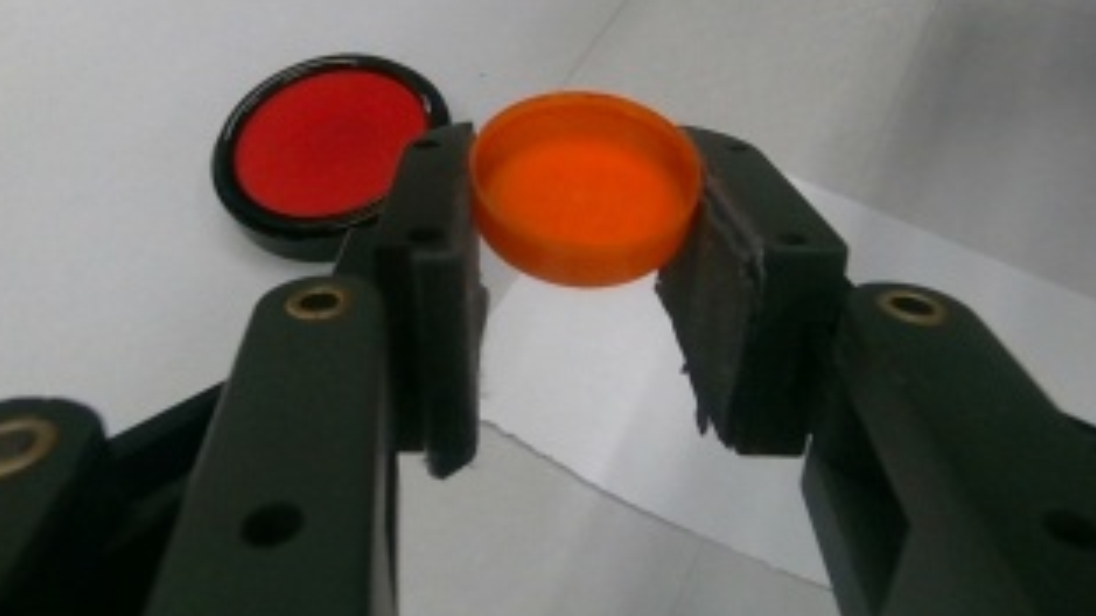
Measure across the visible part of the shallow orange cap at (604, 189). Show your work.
Actual span ≈ 2.3 cm
Edge pixels: (474, 189), (698, 189)
Span in the image = 698 - 474 = 224 px
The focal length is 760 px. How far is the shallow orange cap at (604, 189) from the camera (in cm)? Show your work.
Distance = focal length * actual span / span in the image = 760 * 2.3 / 224 = 7.8 cm
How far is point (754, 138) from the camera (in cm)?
22.3
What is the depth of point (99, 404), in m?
0.190
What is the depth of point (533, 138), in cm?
8.5
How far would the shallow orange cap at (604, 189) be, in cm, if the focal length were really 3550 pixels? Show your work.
Distance = focal length * actual span / span in the image = 3550 * 2.3 / 224 = 36.5 cm
